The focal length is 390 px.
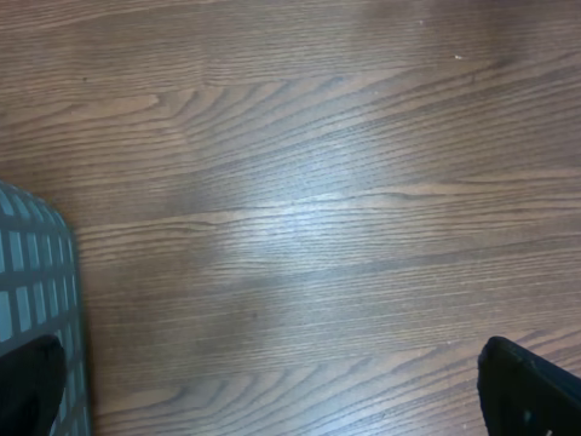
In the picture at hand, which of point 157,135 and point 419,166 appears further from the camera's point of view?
point 419,166

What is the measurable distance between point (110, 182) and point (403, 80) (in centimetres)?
31.5

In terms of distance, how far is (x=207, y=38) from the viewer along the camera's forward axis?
39.4cm

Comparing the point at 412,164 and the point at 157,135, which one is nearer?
the point at 157,135

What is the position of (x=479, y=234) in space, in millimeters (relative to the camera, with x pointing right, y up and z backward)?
(194, -17, -414)

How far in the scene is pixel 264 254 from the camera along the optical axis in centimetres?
38.7

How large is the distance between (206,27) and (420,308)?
1.173ft

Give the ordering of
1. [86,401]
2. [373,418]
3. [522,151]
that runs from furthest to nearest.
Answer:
[522,151] > [373,418] > [86,401]

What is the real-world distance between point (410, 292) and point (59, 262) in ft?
1.07

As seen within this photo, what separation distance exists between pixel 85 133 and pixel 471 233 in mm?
401

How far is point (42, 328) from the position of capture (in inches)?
10.03

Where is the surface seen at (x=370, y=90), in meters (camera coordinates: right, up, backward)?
(0.082, 0.132, -0.411)

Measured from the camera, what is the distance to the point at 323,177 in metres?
0.40

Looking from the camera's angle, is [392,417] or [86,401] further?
[392,417]

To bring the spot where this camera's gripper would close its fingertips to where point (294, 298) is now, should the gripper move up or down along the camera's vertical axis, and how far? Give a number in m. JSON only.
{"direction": "down", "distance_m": 0.045}

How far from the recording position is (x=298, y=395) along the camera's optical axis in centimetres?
38.4

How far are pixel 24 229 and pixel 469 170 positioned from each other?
40.1 cm

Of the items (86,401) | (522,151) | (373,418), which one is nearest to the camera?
(86,401)

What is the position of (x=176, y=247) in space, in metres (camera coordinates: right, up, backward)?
(-0.112, -0.029, -0.378)

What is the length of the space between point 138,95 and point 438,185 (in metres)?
0.32

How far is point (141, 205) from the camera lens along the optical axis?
37.6 cm

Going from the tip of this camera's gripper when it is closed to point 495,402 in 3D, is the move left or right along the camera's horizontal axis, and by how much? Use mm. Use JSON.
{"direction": "right", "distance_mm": 53}

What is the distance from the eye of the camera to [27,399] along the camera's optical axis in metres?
0.07

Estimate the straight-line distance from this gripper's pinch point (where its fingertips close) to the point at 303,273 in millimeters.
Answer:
297

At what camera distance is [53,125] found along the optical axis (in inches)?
14.61

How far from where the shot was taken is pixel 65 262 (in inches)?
12.80

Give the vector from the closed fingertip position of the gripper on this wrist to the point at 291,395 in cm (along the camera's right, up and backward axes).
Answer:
(0.7, -13.9, -28.8)
